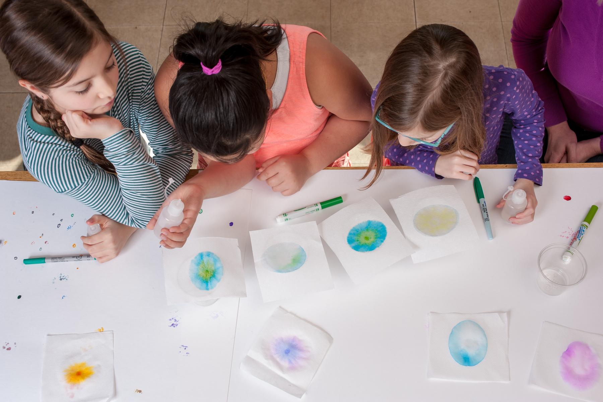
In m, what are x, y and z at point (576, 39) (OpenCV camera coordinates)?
(0.62, -0.36, 0.98)

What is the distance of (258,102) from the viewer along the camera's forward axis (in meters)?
0.74

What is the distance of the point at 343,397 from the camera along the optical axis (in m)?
0.76

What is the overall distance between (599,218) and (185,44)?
875 millimetres

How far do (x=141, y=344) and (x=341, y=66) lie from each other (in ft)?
2.29

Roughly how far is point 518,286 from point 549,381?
0.17 metres

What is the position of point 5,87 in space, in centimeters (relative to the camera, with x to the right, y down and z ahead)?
(-136, -52, 200)

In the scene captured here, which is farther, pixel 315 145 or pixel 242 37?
pixel 315 145

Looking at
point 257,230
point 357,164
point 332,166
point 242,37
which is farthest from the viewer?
point 357,164

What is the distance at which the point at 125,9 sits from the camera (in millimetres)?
2160

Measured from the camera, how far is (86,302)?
867 mm

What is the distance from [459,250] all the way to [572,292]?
215 millimetres

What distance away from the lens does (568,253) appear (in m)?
0.85

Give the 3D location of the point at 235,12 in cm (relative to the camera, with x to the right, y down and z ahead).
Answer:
(-32, -91, 210)

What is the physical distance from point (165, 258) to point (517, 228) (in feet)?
2.37

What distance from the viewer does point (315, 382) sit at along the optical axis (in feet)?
2.53

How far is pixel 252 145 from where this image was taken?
31.9 inches

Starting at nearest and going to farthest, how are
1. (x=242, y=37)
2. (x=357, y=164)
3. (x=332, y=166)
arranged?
(x=242, y=37)
(x=332, y=166)
(x=357, y=164)

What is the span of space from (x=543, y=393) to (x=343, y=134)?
0.66 meters

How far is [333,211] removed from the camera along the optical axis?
950 mm

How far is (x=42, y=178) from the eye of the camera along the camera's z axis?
0.90 metres

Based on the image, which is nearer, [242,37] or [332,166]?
[242,37]

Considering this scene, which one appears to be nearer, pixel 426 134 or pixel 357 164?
pixel 426 134
